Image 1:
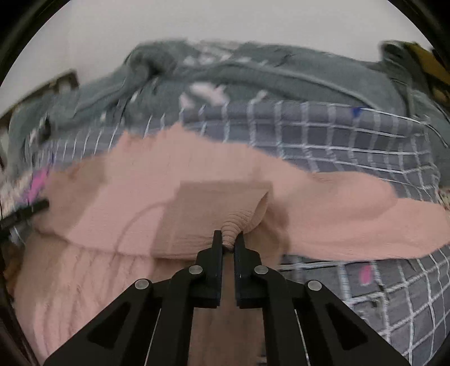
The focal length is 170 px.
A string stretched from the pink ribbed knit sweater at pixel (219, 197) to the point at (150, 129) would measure 24 cm.
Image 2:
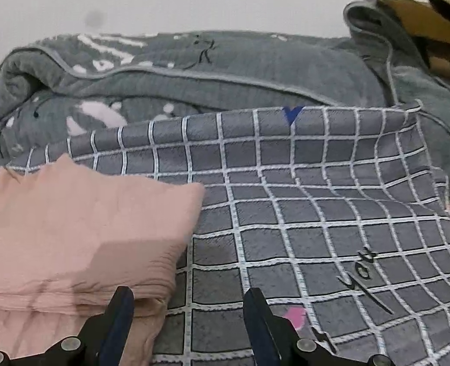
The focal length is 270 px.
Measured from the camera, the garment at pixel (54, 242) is 20 cm away.
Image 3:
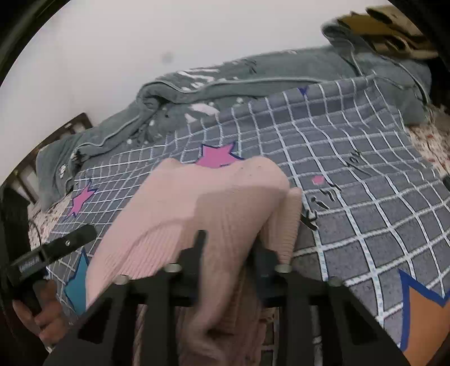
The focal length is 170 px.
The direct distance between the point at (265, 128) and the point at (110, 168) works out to 48 cm.
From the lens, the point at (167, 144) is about 45 cm away.
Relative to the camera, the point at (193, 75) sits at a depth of 50 cm.
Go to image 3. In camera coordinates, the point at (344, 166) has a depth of 21 cm.
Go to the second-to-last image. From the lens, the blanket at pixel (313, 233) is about 23 cm away.
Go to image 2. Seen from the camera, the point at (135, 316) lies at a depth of 14 cm.
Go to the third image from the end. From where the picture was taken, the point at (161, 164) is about 22 cm away.
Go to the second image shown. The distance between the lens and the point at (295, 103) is 33 cm.
